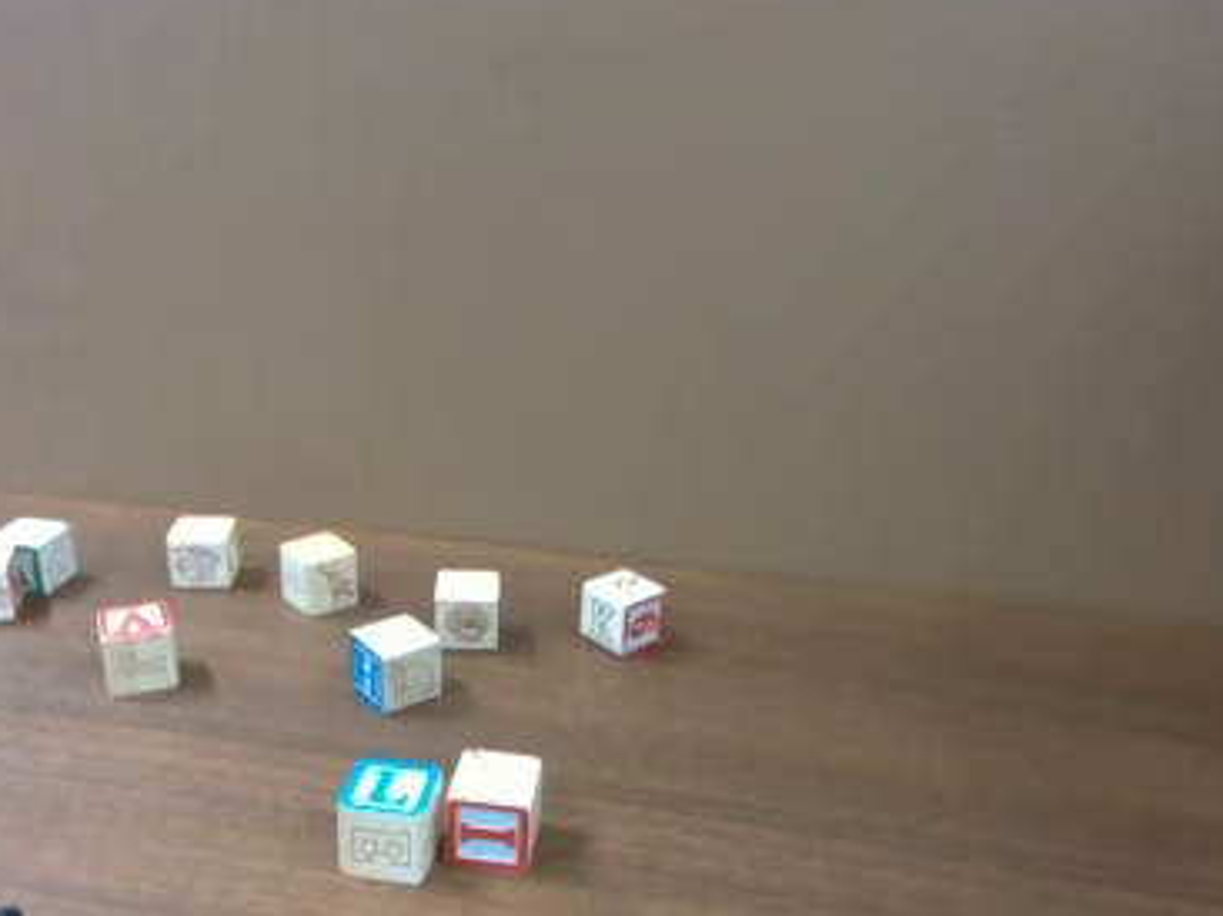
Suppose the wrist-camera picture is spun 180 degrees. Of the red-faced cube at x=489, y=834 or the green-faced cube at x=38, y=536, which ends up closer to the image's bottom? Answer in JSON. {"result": "the green-faced cube"}
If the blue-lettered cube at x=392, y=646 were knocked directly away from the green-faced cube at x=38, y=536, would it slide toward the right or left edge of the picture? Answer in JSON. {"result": "right"}
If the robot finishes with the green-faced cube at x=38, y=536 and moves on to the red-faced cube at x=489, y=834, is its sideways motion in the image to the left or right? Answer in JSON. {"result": "right"}
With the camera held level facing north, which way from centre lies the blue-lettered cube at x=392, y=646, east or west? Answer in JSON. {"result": "west"}
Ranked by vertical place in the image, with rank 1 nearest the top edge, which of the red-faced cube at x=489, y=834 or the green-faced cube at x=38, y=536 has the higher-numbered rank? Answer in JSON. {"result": "the red-faced cube"}
